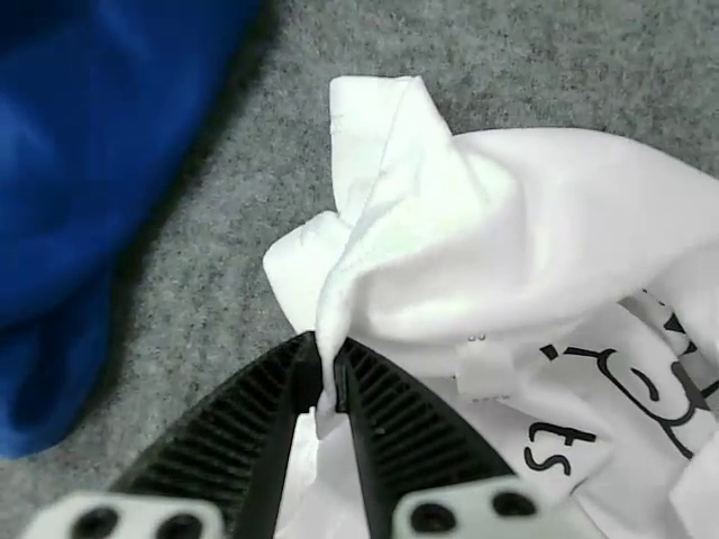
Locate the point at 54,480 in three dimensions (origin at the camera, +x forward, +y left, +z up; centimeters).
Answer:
(16.5, 9.4, -7.0)

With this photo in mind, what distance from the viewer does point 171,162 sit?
159mm

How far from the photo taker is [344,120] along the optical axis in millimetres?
165

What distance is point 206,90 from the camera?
6.29 inches

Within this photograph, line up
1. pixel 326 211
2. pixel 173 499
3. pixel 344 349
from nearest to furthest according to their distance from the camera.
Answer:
pixel 173 499 < pixel 344 349 < pixel 326 211

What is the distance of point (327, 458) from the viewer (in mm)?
147

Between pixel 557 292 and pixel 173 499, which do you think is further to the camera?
pixel 557 292

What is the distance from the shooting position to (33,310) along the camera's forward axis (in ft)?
0.458

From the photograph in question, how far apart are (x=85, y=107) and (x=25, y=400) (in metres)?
0.081

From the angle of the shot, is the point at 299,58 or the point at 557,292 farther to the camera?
the point at 299,58

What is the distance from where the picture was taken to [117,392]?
167mm

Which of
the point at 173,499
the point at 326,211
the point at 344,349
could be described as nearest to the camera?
the point at 173,499

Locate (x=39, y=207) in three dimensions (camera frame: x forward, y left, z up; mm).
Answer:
(139, 83, 15)

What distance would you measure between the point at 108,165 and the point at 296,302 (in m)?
0.067

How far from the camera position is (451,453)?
8.8 centimetres

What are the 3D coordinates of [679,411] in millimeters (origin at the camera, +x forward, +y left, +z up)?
(143, -93, -41)

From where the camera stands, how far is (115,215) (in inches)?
6.01

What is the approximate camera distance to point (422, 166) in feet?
0.461

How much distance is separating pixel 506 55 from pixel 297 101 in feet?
0.236

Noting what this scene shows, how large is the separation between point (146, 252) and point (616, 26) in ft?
0.572

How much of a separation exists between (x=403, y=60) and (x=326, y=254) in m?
0.074

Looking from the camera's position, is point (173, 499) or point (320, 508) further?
point (320, 508)
